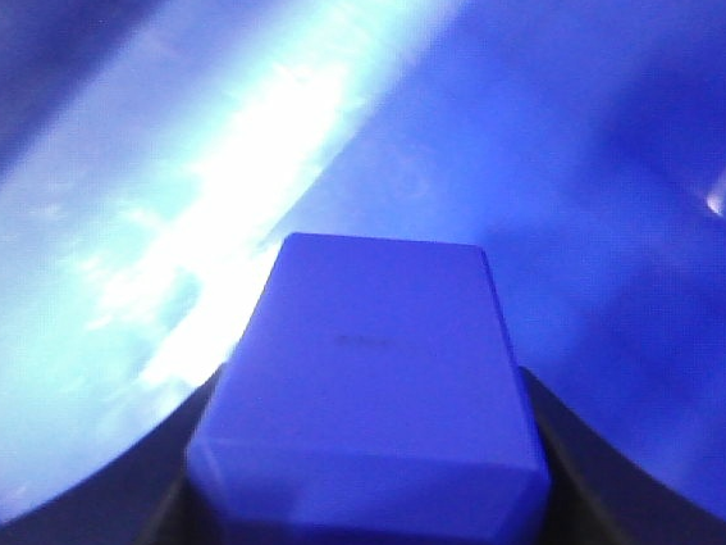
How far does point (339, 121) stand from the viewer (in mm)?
257

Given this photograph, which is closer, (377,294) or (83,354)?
(377,294)

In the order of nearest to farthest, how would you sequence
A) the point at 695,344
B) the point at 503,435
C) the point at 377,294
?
1. the point at 503,435
2. the point at 377,294
3. the point at 695,344

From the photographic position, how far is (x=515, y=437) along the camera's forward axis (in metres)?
0.084

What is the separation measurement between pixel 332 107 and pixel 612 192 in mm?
117

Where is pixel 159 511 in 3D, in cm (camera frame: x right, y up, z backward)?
(-2.3, -2.7, -7.2)

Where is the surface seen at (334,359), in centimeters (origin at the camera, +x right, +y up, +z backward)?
(-0.4, -1.3, -9.7)

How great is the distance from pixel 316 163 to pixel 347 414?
182mm

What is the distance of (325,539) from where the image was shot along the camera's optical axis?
0.257 ft

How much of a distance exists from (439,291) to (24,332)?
205mm

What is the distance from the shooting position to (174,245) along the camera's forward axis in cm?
25.6

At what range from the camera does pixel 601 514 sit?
0.237 ft

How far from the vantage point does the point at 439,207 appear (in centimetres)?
25.1

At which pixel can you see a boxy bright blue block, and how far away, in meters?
[375,353], 0.099 meters

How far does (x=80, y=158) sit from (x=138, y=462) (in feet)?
0.688

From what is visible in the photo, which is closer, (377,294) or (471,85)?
(377,294)

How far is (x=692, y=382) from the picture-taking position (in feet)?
0.761

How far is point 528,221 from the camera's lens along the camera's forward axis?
0.248 metres
